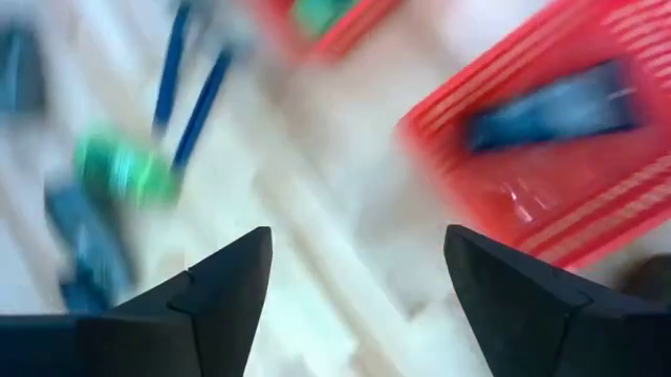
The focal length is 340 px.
Is the dark flat tube beyond where the jaws end up after a 0.2 m advance along their pointing direction? Answer yes or no. Answer: no
Give me the in-plane correction for aiming the gripper at the dark flat tube. Answer in meters. Just the number. Count left and down as positive. Answer: (-0.123, -0.031)
